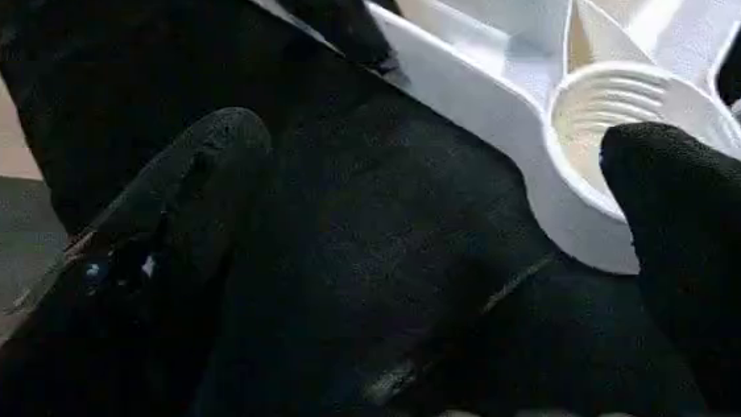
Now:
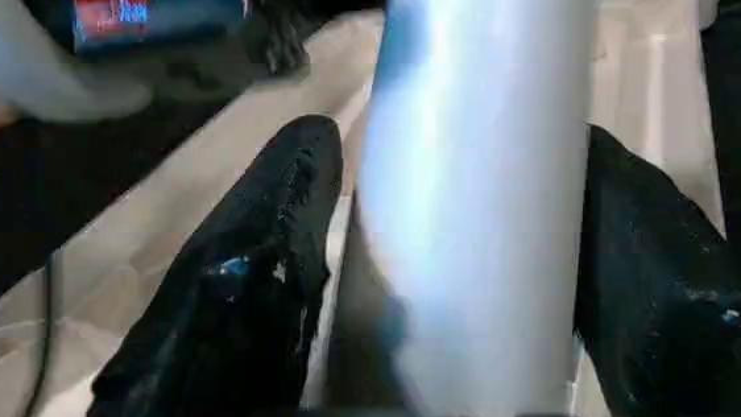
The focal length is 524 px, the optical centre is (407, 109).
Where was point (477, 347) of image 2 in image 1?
out of view
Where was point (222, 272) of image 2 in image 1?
on the gripper
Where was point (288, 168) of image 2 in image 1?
on the gripper
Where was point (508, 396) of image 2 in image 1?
out of view
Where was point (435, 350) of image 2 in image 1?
out of view
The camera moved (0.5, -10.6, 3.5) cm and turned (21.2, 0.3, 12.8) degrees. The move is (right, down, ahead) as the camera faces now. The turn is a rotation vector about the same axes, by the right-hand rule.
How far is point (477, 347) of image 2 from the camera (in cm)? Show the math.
Match in image 1: out of view, so can't triangulate
Estimated depth ≈ 8.0 cm
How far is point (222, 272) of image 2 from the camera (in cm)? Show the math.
Match in image 1: it moves with the camera, so can't triangulate
Estimated depth ≈ 6.4 cm
